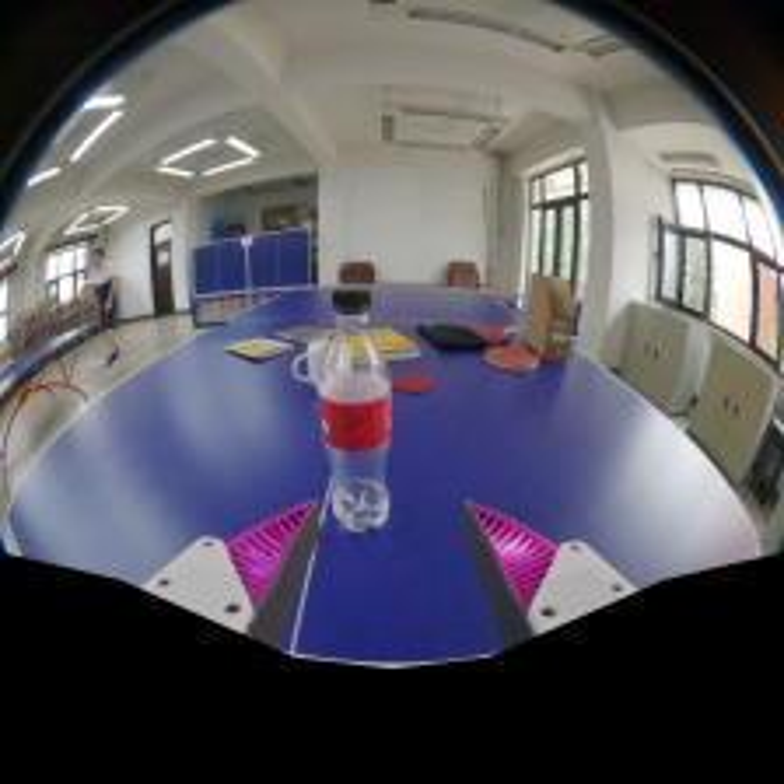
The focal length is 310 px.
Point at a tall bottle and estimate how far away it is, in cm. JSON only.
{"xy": [355, 400], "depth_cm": 23.8}
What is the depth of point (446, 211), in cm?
565.3
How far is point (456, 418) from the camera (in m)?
0.537
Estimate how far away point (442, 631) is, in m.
0.196
